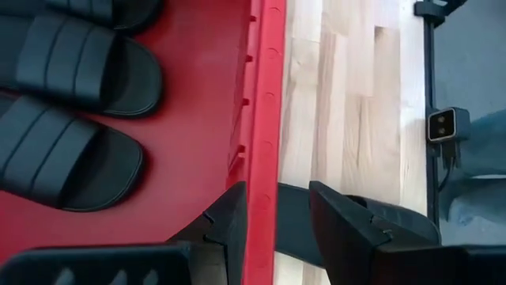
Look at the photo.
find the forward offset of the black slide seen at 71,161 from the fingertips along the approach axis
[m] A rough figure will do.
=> Approx. 0.15 meters
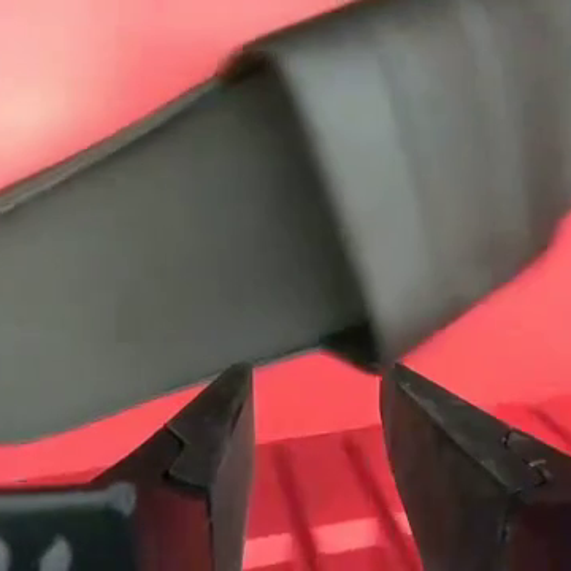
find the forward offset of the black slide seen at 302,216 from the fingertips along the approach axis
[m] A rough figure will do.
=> Approx. 0.09 meters
